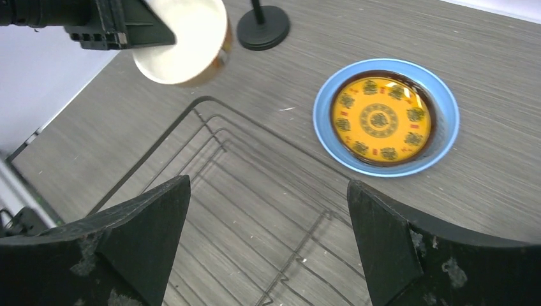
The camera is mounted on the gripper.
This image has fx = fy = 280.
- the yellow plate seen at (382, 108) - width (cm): 15
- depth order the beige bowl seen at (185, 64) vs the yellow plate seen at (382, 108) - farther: yellow plate
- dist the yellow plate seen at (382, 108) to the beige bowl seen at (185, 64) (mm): 284
